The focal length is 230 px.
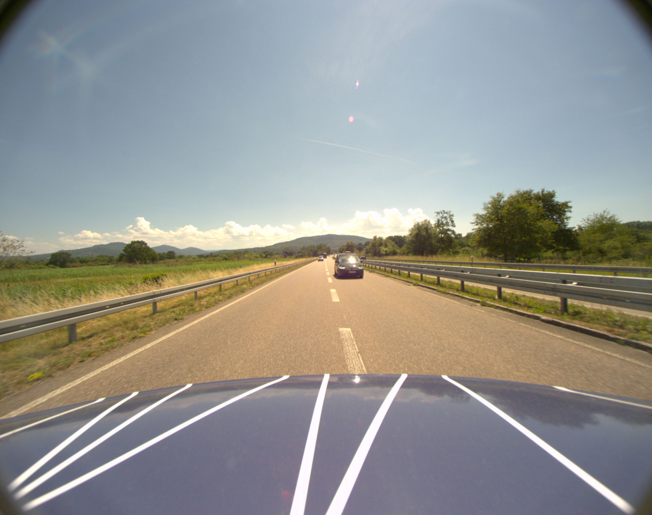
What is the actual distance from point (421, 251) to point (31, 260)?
65300mm

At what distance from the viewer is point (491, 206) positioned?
33577mm

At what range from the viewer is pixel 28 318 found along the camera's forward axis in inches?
215

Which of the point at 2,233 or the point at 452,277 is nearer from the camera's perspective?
the point at 452,277

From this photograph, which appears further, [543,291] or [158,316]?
[158,316]

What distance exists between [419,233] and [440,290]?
55.6 meters

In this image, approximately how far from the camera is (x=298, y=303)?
8.25 meters

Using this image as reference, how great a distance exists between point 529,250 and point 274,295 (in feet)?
110

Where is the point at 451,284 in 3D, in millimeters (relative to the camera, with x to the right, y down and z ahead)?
(6281, 1224, 11568)

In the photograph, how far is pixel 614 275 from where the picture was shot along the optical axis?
1250 cm

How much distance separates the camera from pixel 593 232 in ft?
152

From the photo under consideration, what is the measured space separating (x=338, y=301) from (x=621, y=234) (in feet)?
221

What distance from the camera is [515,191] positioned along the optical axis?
3066 cm

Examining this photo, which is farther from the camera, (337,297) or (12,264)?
(12,264)

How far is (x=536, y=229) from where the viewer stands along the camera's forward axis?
28.5 metres

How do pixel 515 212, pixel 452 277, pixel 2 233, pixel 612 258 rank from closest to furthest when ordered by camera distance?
1. pixel 452 277
2. pixel 2 233
3. pixel 515 212
4. pixel 612 258

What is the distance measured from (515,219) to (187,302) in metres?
37.0

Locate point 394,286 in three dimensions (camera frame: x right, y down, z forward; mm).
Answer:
(3494, 1395, 11950)

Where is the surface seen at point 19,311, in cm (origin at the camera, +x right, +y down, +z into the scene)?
(-712, 119, 530)

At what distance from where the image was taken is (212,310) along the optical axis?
24.8ft

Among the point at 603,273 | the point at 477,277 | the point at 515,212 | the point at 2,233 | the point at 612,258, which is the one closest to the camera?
the point at 477,277

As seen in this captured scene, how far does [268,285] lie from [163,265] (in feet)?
212

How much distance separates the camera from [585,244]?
37.2 m
